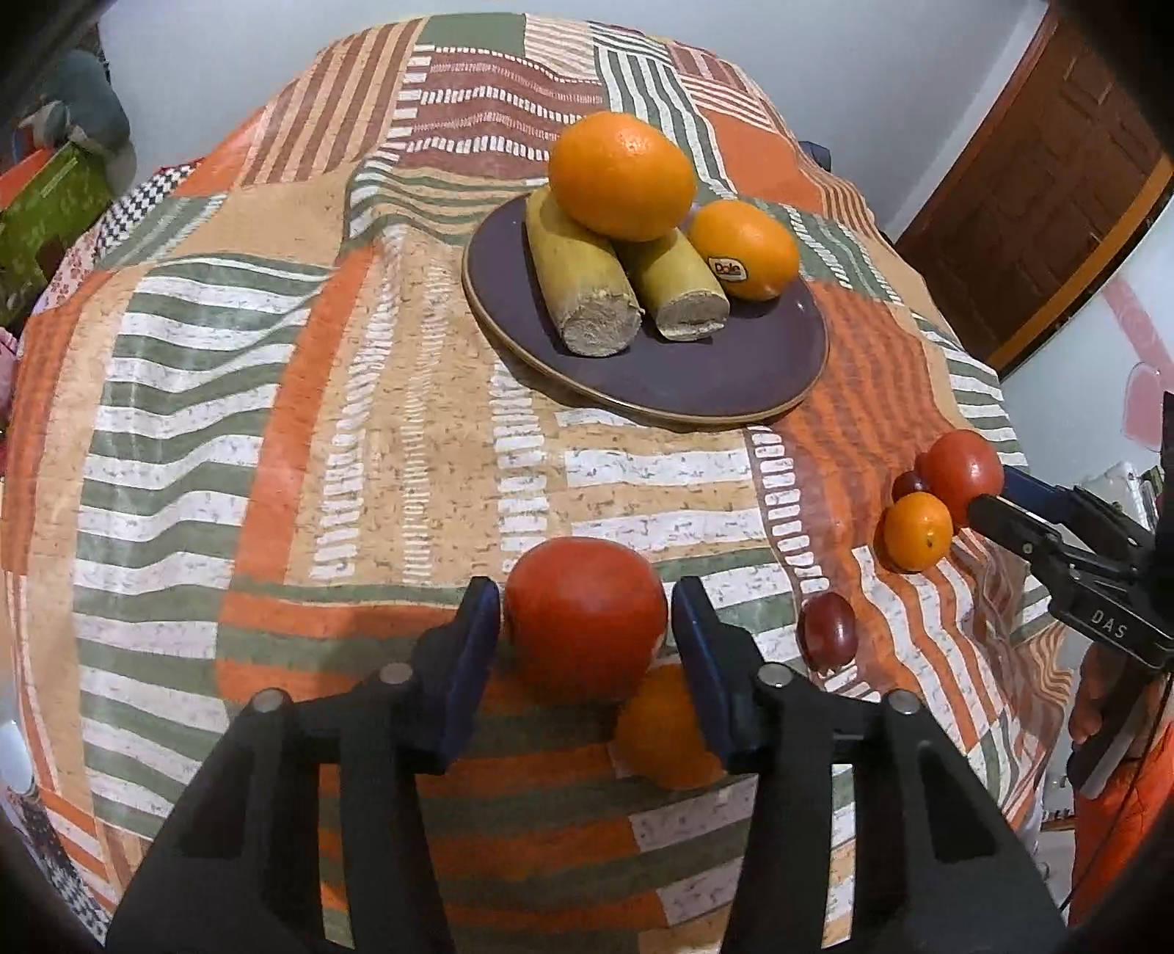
Nudge the smaller orange @ (919, 528) a little leftward in the picture: are the red tomato @ (585, 604) and the smaller orange @ (919, 528) then further apart or closer together?
closer together
If y coordinates were measured upward from the bottom edge of the photo, which of the red tomato @ (585, 604) or the big orange @ (617, 173) would have the smaller y?
the red tomato
If a robot correctly reported which side of the smaller orange @ (919, 528) the red tomato @ (585, 604) is on, what did it report, left or right?
left
Using a heat-style depth colormap where near is light and far is dark, would the red tomato @ (585, 604) or the big orange @ (617, 173) be the darker patch? Answer the big orange @ (617, 173) or the red tomato @ (585, 604).
the big orange
